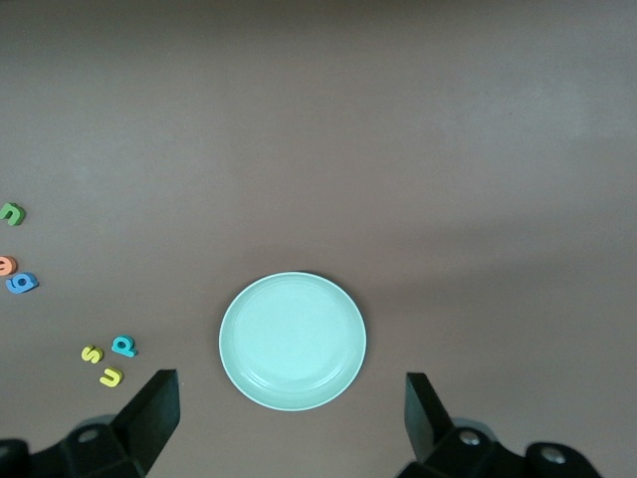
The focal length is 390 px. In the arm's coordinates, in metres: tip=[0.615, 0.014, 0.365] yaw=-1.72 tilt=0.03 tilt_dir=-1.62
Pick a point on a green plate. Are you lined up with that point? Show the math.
Green plate: pixel (293, 342)
Going straight down, the gripper lands at: (303, 254)
Error right in the picture ≈ -0.017 m
Error up in the picture ≈ -0.124 m
Picture right, in the arm's axes = (cos(yaw), sin(yaw)) = (cos(-1.72), sin(-1.72)) = (-0.149, -0.989)
Picture up, in the arm's axes = (-sin(yaw), cos(yaw)) = (0.989, -0.149)
Move = error right * picture right + error up * picture up = -0.017 * (-0.149, -0.989) + (-0.124) * (0.989, -0.149) = (-0.120, 0.035) m
Goal = tip + move = (0.615, 0.014) + (-0.120, 0.035) = (0.495, 0.049) m
Length of the move = sqrt((-0.120)^2 + 0.035^2) = 0.125 m
Lined up (within 0.02 m)? 0.125 >= 0.02, so no
